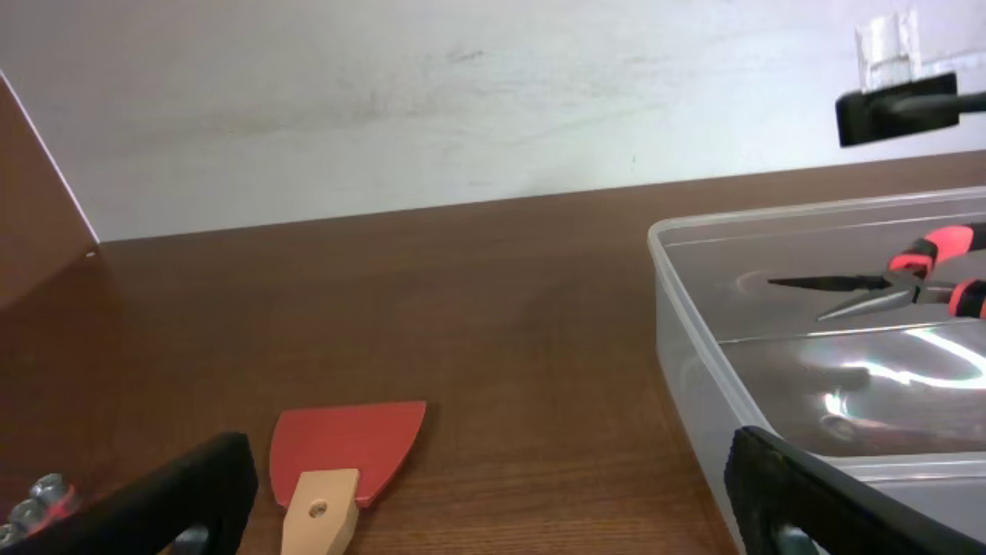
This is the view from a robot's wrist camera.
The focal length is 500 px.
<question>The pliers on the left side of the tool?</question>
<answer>No.</answer>
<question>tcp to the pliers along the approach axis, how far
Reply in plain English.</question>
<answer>The pliers: 14.5 cm.</answer>
